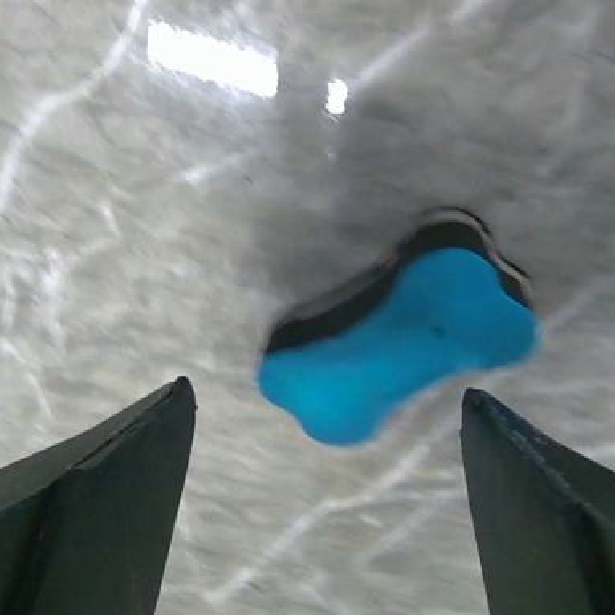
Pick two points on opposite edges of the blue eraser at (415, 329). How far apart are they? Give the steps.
Actual span ≈ 6.9 cm
Edge pixels: (294, 416), (509, 262)
Apparent span = √((509 − 294)² + (416 − 262)²) = 264 px
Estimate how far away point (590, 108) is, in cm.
13.0
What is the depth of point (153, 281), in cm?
17.7
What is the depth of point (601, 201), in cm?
14.3
